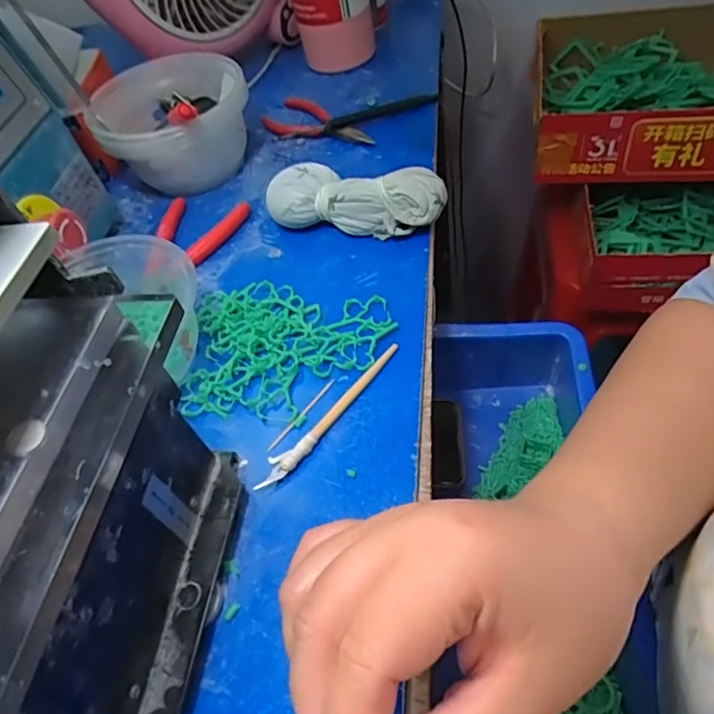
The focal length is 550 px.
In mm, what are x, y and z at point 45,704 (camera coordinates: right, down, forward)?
(-104, 116, 183)

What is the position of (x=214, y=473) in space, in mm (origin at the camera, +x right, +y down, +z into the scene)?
(-79, 65, 304)

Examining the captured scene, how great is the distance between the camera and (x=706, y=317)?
287mm

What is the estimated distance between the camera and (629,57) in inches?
29.44

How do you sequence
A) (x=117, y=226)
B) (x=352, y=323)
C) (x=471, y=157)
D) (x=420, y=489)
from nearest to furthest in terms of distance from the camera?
(x=420, y=489)
(x=352, y=323)
(x=117, y=226)
(x=471, y=157)

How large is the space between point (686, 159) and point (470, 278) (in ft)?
1.59

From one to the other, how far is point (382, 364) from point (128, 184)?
34.3 cm

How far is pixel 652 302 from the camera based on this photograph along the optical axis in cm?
65.1

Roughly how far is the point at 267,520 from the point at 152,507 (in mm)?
67

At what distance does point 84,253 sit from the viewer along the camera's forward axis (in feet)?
1.26

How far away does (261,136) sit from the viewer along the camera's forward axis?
536 mm

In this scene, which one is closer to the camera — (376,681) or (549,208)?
(376,681)

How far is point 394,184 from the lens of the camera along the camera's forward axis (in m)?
0.39

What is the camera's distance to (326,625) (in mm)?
155

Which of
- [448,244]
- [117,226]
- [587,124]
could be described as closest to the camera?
[117,226]

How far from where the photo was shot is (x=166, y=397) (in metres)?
0.25

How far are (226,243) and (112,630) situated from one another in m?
0.30

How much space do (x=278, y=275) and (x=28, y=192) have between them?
7.04 inches

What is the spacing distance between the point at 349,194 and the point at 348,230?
1.12 inches

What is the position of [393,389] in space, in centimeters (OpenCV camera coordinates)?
(2.3, 2.0, 33.4)

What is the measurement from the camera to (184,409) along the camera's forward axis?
348 millimetres

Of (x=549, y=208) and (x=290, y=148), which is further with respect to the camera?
(x=549, y=208)
